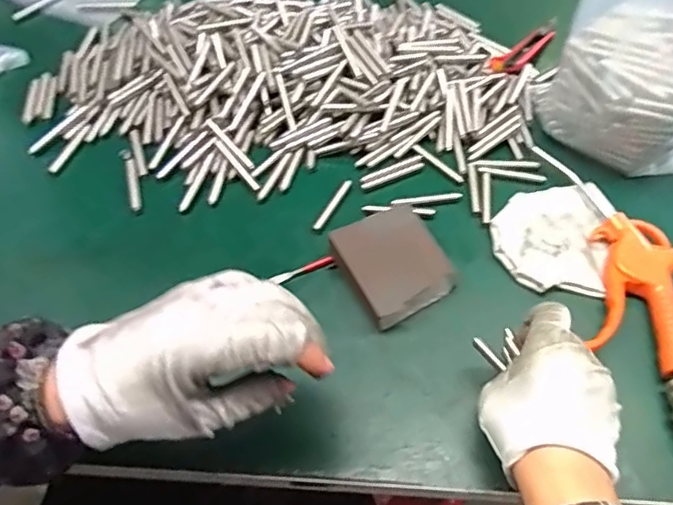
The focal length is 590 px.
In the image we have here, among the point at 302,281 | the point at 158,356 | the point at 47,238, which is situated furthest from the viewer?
the point at 47,238

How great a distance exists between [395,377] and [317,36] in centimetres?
35.1

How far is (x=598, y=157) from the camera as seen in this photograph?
502 millimetres

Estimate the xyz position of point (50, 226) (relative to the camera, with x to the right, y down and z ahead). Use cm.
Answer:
(-22.9, -1.9, 53.8)

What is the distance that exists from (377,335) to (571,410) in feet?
0.530

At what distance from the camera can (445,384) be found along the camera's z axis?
0.400 metres

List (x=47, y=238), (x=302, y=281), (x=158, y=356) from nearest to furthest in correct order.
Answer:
(x=158, y=356)
(x=302, y=281)
(x=47, y=238)

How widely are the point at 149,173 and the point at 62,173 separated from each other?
0.248 feet

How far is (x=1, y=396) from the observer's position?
300mm

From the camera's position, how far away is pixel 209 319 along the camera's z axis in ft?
0.976

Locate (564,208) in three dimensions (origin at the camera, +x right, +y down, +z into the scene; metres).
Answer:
(0.193, -0.037, 0.472)

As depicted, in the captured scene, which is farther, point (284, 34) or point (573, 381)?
point (284, 34)

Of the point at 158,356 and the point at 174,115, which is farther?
the point at 174,115

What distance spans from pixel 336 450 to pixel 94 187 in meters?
0.317

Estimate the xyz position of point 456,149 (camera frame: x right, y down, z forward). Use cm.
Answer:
(11.1, -9.3, 53.2)

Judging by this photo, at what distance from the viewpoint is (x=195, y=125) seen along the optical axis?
0.566 meters

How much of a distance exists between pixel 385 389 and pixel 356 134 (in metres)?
0.245

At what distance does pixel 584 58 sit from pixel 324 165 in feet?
0.784

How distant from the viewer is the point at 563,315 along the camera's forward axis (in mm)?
347

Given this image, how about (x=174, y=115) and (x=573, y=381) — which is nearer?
(x=573, y=381)

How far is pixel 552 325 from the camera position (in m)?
0.339

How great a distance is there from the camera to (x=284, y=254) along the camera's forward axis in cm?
47.7

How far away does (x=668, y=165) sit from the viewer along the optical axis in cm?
50.0
